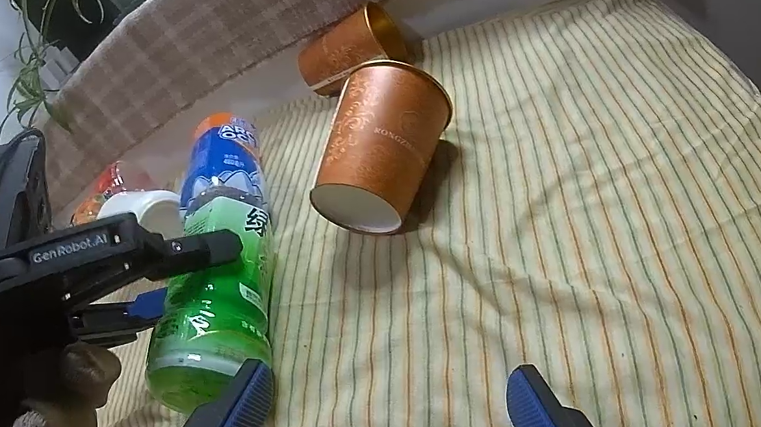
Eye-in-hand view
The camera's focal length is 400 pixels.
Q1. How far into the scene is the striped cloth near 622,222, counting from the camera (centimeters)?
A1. 16.8 cm.

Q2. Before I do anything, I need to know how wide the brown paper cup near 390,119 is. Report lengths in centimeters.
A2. 5.6 cm.

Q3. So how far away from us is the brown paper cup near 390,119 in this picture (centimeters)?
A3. 20.3 cm.

